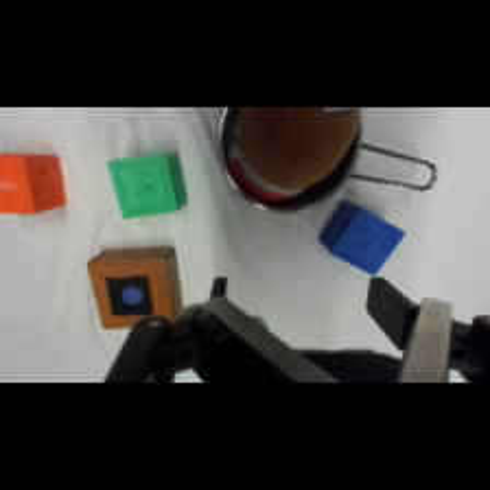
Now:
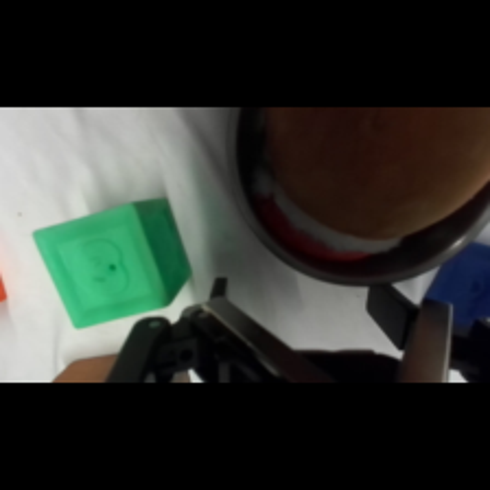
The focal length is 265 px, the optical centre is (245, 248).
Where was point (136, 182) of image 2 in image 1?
[160, 141]
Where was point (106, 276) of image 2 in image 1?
[144, 191]
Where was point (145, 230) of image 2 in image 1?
[168, 169]
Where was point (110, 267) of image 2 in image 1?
[147, 187]
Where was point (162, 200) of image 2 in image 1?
[175, 154]
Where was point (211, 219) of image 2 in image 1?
[203, 170]
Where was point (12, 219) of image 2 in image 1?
[77, 153]
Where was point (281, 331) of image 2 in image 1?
[237, 245]
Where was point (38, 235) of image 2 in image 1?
[109, 163]
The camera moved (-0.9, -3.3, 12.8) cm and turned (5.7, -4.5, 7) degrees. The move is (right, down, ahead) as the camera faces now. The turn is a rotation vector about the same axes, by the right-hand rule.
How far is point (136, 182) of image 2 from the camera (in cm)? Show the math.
Same point in image 1: (160, 141)
Lens distortion: small
Without the rotation = (160, 141) rotated by (-5.7, 4.5, -7) degrees = (175, 182)
Shift in x = 175 - 136 = 39 px
Pixels from centre = 175 - 245 = -70 px
Depth = (focal length * move right - pixels from centre * move ahead) / shift = (265 * (-0.9) - (-70) * 12.8) / 39 = (-238.5 - (-896)) / 39 = 657.5 / 39 = 16.9 cm
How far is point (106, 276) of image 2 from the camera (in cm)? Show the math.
Same point in image 1: (144, 191)
Lens distortion: small
Without the rotation = (144, 191) rotated by (-5.7, 4.5, -7) degrees = (164, 230)
Shift in x = 164 - 106 = 58 px
Pixels from centre = 164 - 245 = -81 px
Depth = (focal length * move right - pixels from centre * move ahead) / shift = (265 * (-0.9) - (-81) * 12.8) / 58 = (-238.5 - (-1036.8)) / 58 = 798.3 / 58 = 13.8 cm
